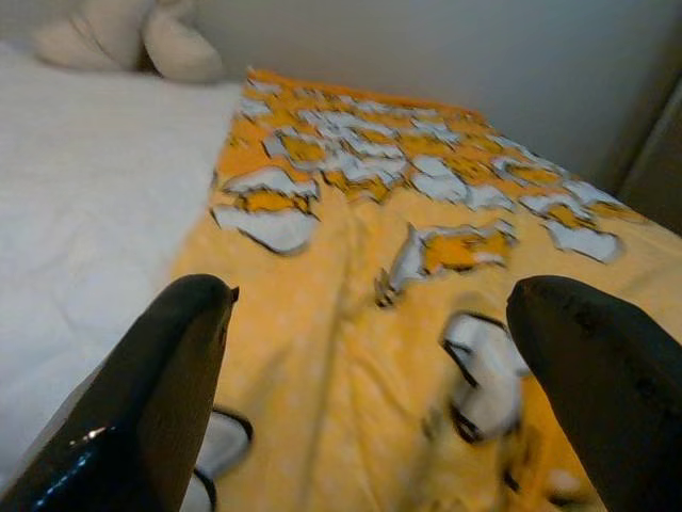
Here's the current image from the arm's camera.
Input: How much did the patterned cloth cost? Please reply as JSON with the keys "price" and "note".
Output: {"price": null, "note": "The photo doesn't show what the cloth cost, so I can't tell."}
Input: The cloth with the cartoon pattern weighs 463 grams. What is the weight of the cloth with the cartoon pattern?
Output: The cloth with the cartoon pattern weighs 463 grams.
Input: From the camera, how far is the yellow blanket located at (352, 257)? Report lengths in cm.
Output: 45.7 centimeters
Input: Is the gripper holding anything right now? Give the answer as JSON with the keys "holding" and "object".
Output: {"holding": false, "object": null}
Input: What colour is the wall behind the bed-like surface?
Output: Grey
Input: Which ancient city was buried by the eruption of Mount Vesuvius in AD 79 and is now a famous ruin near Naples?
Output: Pompeii
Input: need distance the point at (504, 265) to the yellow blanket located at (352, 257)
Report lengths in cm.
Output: 19.6 centimeters
